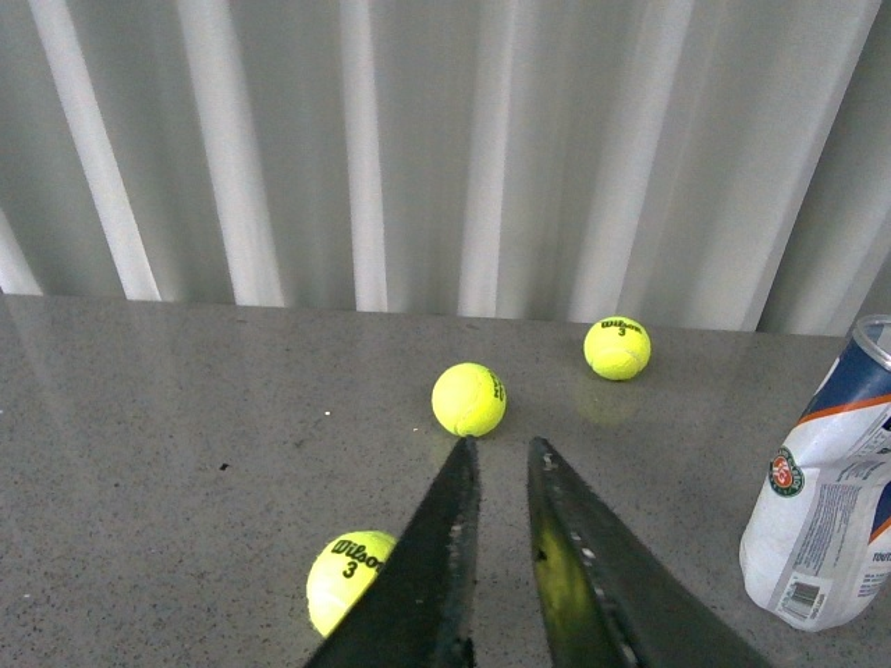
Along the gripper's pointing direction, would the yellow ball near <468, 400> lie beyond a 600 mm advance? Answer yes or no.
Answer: no
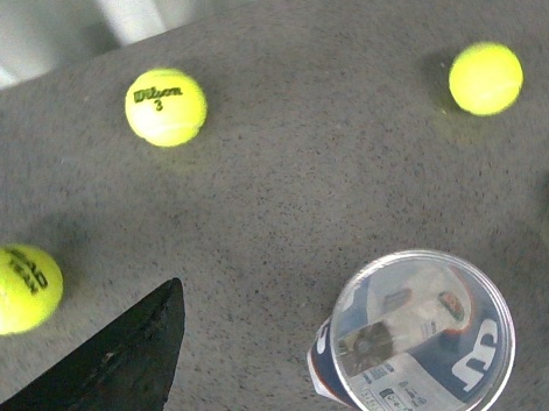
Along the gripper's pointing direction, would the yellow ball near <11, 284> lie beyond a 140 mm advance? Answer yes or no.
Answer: yes
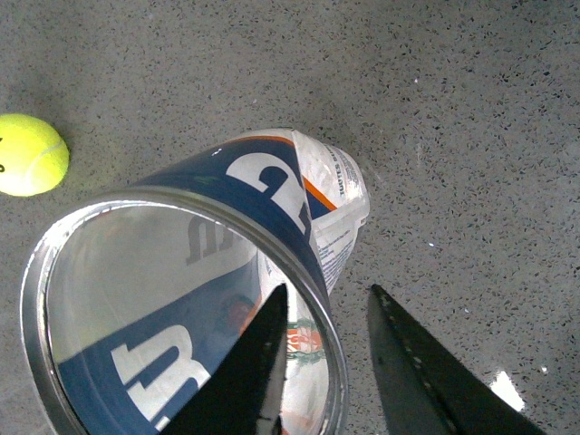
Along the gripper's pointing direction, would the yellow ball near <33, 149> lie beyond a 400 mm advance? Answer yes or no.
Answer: no
